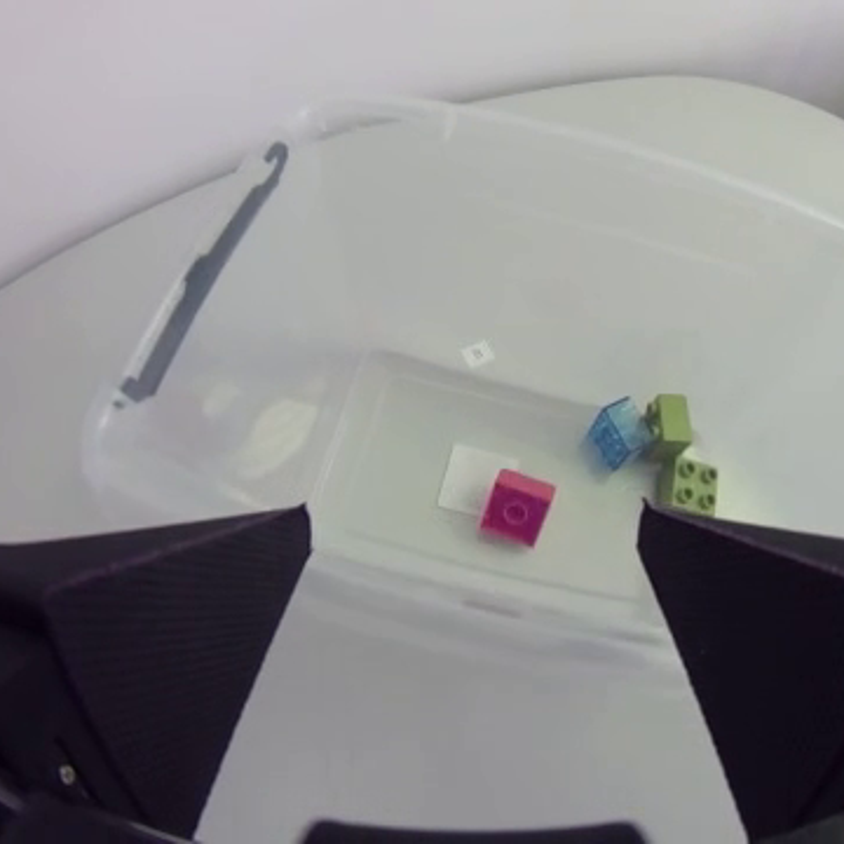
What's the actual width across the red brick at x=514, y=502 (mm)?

32

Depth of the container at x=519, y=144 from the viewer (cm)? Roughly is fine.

20

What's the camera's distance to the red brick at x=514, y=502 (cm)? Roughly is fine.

28

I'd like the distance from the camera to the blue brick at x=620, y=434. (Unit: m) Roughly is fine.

0.29

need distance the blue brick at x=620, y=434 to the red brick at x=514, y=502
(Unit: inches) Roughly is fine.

3

